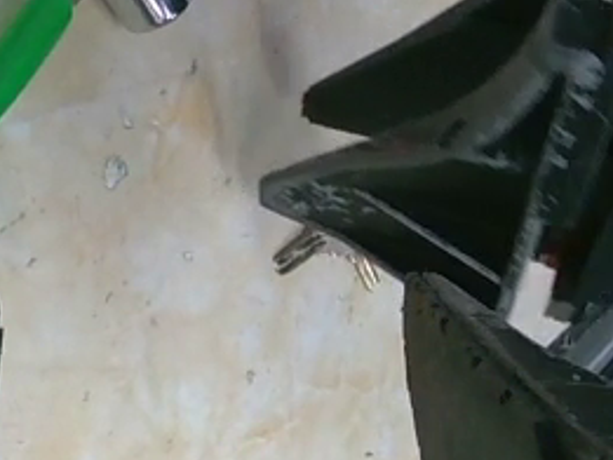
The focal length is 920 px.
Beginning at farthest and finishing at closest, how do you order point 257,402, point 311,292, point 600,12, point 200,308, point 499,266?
point 311,292
point 257,402
point 200,308
point 499,266
point 600,12

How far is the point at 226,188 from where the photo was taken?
0.28 m

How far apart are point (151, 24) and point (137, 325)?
0.276ft

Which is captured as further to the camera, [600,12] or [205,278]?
[205,278]

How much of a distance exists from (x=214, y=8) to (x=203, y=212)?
6.2cm

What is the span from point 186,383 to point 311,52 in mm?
121

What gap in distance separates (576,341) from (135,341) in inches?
14.43

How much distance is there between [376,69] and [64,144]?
0.328 feet

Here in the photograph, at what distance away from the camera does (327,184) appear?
257mm

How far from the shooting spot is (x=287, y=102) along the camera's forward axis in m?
0.31

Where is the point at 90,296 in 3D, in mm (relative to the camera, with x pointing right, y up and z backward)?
(-58, -18, -242)

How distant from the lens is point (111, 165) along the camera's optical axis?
245mm

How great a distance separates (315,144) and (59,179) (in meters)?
0.12

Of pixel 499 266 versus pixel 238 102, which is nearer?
pixel 499 266

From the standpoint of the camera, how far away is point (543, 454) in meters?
0.09

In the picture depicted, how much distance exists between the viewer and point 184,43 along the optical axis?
26.6 cm

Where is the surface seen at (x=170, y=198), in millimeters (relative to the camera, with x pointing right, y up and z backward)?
(-40, 9, -265)

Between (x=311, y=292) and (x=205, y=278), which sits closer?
(x=205, y=278)

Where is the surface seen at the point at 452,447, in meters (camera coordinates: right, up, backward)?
(0.019, -0.028, -0.124)

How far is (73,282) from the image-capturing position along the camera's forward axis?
237 mm

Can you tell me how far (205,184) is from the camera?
27.7 centimetres

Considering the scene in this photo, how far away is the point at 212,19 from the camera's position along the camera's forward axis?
27.5 centimetres

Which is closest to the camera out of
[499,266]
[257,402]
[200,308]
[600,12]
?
[600,12]
